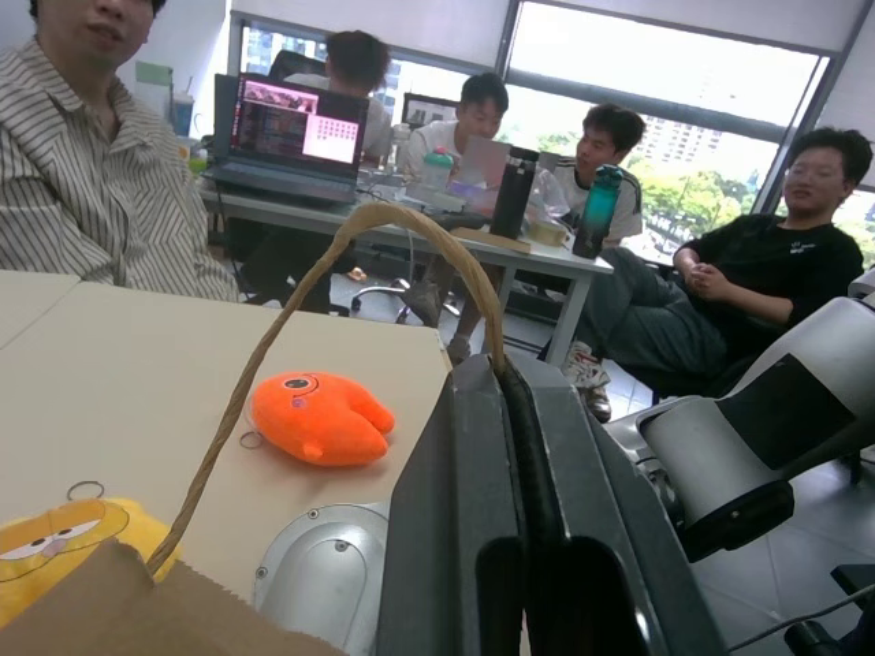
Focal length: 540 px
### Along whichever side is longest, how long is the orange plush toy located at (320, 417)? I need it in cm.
11.8 centimeters.

